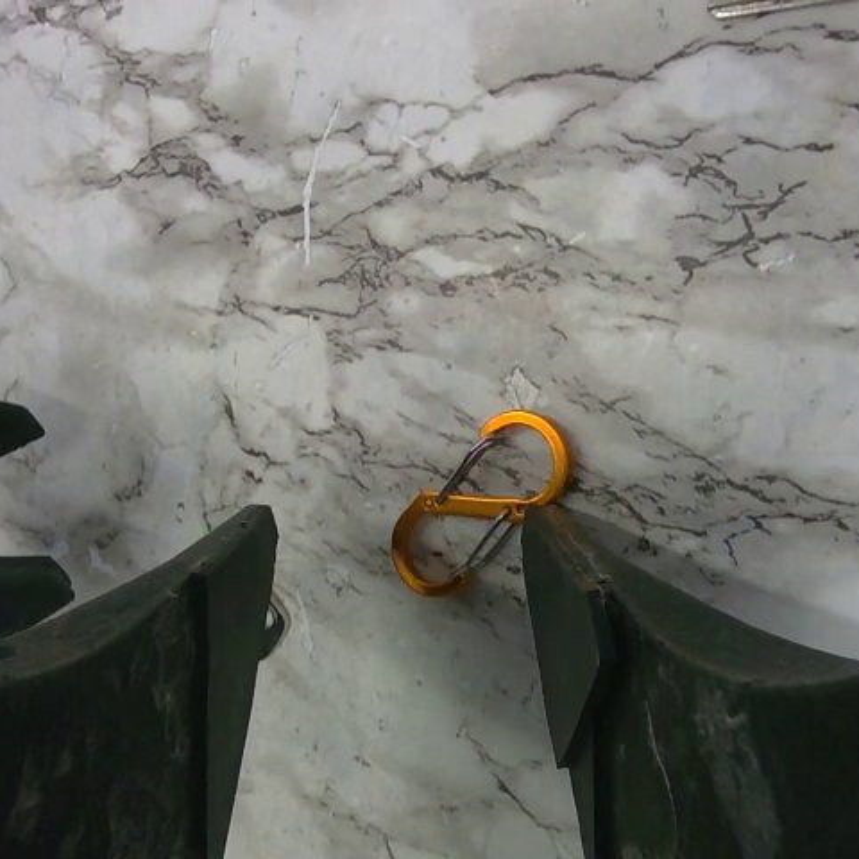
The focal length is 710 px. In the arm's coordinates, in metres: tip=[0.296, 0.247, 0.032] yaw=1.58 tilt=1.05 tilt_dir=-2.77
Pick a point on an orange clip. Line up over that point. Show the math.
Orange clip: pixel (433, 501)
Where the gripper would land: (442, 515)
Gap right in the image ~ -0.002 m
Gap up in the image ~ 0.003 m
Image right, in the arm's axes = (cos(yaw), sin(yaw)) = (cos(1.58), sin(1.58)) = (-0.009, 1.000)
Image up, in the arm's axes = (-sin(yaw), cos(yaw)) = (-1.000, -0.009)
Move = gap right * image right + gap up * image up = -0.002 * (-0.009, 1.000) + 0.003 * (-1.000, -0.009) = (-0.003, -0.002) m
Target = tip + move = (0.296, 0.247) + (-0.003, -0.002) = (0.293, 0.245) m
Distance to move = sqrt((-0.003)**2 + (-0.002)**2) = 0.004 m
Already lined up (within 0.02 m)? 0.004 < 0.02, so yes
